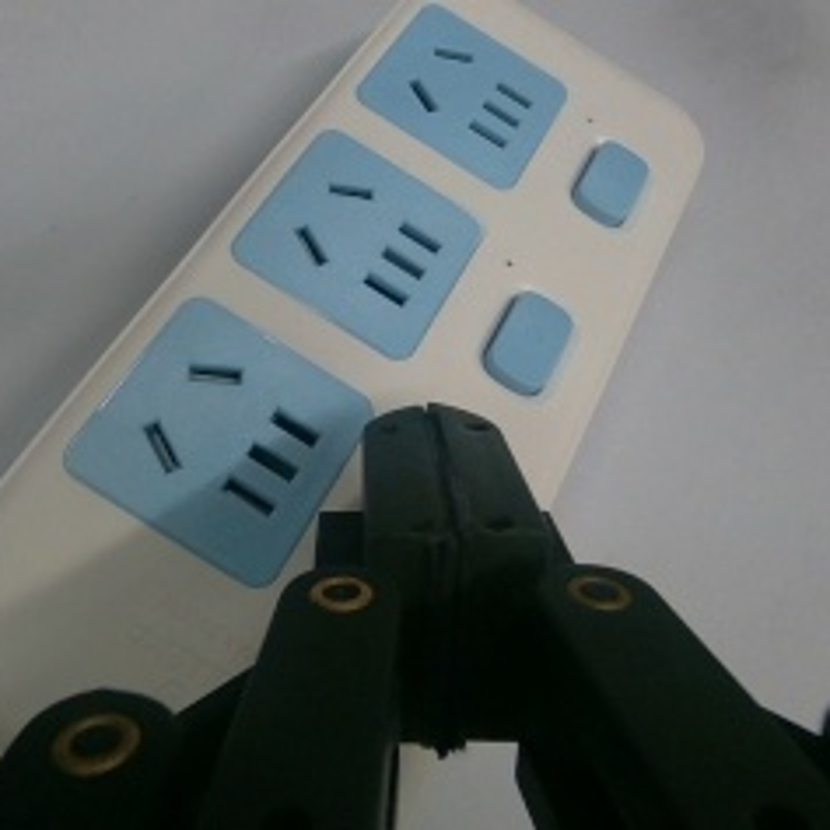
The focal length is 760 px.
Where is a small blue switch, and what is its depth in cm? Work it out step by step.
Position in the image: (527, 344)
Edges: (500, 329), (559, 359)
Size in pixels = √((559 − 500)² + (359 − 329)²) = 66 px
Real size ≈ 1.1 cm
Distance = focal length × real size ÷ size in pixels = 760 × 1.1 ÷ 66 = 12.7 cm
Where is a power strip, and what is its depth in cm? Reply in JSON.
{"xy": [418, 271], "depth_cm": 13.0}
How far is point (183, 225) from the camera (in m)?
0.156
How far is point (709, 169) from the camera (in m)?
0.198
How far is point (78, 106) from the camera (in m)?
0.161
